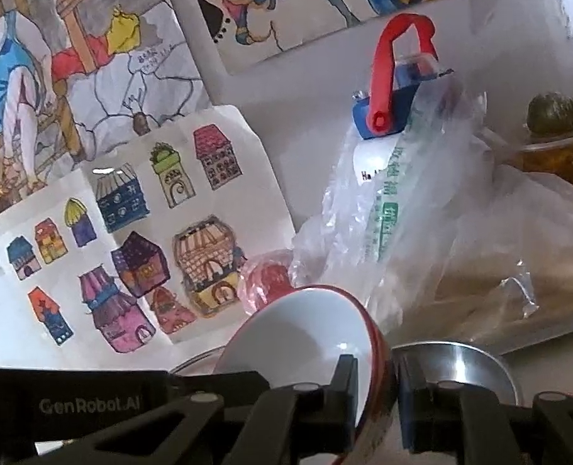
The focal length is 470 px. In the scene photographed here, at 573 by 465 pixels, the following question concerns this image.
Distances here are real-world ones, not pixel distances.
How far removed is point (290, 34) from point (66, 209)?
1.037 ft

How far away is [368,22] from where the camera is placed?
1.368 feet

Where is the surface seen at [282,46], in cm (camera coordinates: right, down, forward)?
(-1.0, -18.2, 43.0)

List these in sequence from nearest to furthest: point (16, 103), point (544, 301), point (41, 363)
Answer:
point (544, 301)
point (16, 103)
point (41, 363)

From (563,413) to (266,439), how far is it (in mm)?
55

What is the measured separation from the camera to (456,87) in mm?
268

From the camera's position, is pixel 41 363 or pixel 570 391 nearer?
pixel 570 391

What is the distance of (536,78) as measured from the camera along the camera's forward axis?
16.38 inches

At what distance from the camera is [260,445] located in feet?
0.23

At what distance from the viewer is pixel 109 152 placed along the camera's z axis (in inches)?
18.84

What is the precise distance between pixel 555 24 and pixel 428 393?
0.47 meters

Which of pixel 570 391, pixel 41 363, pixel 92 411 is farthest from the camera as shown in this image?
pixel 41 363

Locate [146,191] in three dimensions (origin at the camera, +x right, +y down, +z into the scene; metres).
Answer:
(-0.153, -0.045, 0.490)

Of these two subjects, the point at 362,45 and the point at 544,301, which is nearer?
the point at 544,301

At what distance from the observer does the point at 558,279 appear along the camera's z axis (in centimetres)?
25.2

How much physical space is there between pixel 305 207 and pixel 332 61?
0.502 ft

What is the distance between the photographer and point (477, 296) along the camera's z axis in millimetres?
275

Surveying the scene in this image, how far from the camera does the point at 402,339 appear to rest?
27.7 cm

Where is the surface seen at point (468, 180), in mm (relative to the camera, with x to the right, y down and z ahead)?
(130, -39, 314)

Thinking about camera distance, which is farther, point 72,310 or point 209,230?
point 72,310

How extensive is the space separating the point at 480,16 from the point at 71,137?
0.45 m

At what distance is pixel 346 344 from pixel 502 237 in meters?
0.16

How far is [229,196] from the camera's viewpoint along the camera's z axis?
0.49m
